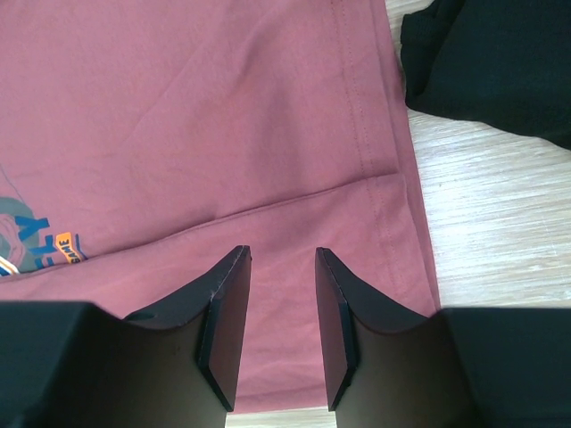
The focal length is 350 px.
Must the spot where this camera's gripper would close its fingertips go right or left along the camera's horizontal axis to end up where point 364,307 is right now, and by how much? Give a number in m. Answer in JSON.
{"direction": "right", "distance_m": 0.021}

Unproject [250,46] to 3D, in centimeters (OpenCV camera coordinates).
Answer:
(-2.2, -10.2, 21.3)

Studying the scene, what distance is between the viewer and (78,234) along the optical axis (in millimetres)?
258

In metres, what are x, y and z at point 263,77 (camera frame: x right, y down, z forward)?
(-0.014, -0.084, 0.215)

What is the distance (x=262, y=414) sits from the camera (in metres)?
0.268

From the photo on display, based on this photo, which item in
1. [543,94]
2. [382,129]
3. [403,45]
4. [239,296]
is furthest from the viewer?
[382,129]

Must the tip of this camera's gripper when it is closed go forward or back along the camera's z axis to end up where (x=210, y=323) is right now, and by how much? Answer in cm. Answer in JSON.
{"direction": "back", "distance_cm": 7.2}

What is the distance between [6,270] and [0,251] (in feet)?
0.055

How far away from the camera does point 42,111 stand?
24.1 centimetres

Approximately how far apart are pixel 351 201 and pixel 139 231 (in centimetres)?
15.1

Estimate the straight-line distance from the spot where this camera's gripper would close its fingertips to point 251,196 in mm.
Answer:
91

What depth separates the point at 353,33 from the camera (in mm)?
202

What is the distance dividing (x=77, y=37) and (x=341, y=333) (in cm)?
25.6

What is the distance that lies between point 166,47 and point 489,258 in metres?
0.243

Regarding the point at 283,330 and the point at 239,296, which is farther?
the point at 283,330

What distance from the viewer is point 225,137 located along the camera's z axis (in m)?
0.227

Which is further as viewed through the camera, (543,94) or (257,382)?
(257,382)

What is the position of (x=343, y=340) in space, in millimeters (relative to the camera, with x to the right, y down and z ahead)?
(12, 27, 75)

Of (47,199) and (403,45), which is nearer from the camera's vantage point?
(403,45)

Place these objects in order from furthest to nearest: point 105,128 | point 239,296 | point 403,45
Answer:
point 105,128 > point 403,45 > point 239,296

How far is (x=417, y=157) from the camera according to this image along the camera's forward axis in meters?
0.211

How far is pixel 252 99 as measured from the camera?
0.219 meters

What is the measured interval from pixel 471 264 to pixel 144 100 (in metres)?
0.237

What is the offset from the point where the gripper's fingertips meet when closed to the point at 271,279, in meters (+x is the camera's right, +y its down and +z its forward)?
(-0.008, 0.028, 0.093)

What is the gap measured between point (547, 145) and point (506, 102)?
61 mm

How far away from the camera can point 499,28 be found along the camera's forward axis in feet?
0.501

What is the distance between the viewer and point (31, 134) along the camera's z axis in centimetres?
24.6
